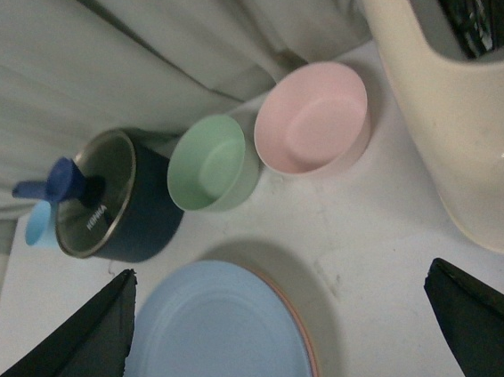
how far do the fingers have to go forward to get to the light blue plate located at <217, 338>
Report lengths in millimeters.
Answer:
The light blue plate located at <217, 338> is 160 mm ahead.
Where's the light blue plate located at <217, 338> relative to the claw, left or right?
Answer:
Left, I think.
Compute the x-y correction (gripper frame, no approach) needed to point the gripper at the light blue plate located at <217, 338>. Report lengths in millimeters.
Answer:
The in-plane displacement from the gripper axis to the light blue plate located at <217, 338> amounts to 28 mm to the left and 238 mm down.
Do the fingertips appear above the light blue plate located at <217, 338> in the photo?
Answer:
Yes.
